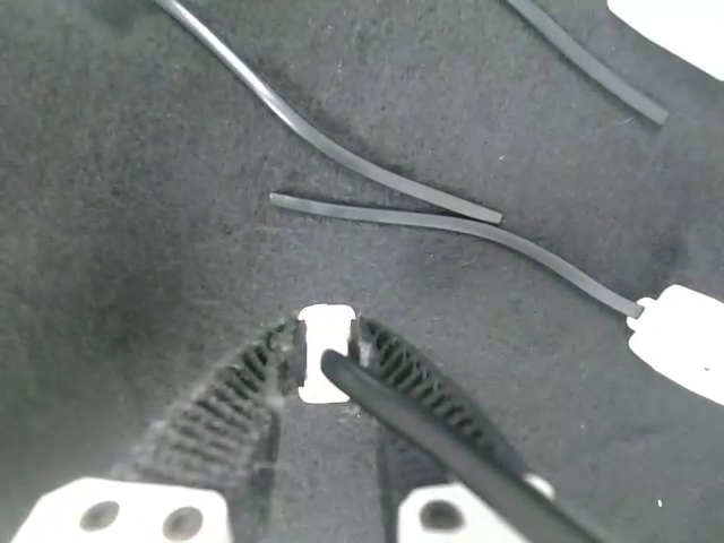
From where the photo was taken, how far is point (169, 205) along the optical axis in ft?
0.563

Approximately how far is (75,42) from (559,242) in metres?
0.167

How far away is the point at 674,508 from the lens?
0.204 m

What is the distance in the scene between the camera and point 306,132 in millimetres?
165

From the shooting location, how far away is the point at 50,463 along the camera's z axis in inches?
7.87

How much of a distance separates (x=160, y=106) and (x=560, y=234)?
0.137m

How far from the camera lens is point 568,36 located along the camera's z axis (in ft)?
0.510

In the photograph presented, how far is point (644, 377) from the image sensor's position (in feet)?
0.617

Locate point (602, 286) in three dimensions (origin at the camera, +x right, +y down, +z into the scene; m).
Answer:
(0.084, 0.008, 0.176)

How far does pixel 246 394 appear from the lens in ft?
0.328

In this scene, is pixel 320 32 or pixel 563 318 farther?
pixel 563 318

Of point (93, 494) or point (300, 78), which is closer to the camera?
point (93, 494)

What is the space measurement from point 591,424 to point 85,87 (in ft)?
0.689

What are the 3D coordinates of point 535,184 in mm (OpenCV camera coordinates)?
(59, -26, 169)

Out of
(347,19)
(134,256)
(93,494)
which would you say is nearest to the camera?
(93,494)

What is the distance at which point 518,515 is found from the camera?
72 millimetres

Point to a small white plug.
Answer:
(327, 353)
